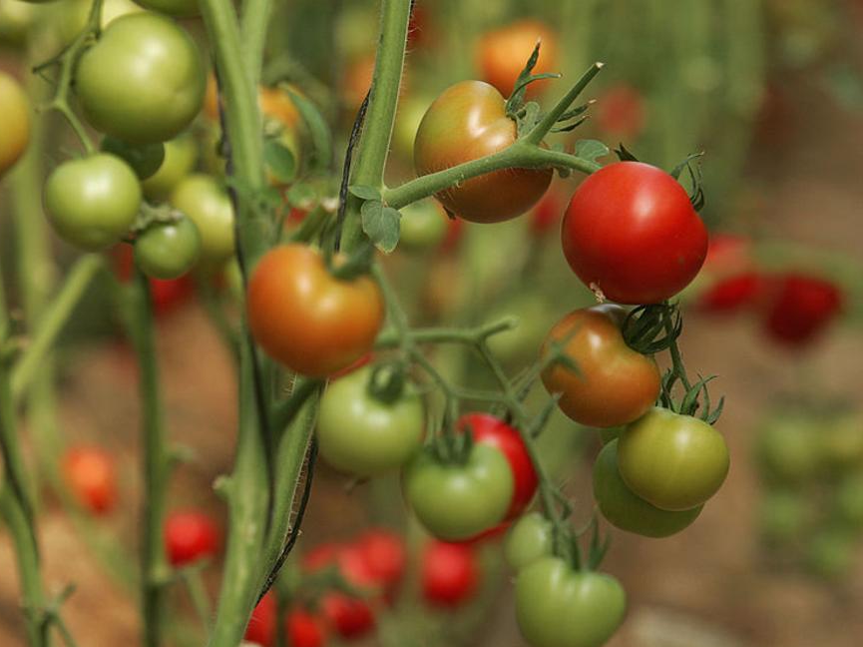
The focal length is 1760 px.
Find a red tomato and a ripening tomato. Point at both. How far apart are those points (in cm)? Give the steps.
Red tomato: pixel (634, 234), depth: about 75.1 cm
Ripening tomato: pixel (470, 141), depth: about 78.8 cm
Difference across the image: about 7.9 cm
Depth difference = 78.8 - 75.1 = 3.7 cm
Straight-line distance = sqrt(difference across the image^2 + depth difference^2) = sqrt(7.9^2 + 3.7^2) = 8.7 cm
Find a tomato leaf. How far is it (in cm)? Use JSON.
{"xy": [313, 131], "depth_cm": 88.7}
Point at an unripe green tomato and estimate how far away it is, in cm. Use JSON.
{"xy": [141, 79], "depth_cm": 81.1}
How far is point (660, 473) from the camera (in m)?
0.797
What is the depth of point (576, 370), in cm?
77.7
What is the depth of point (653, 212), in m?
0.758
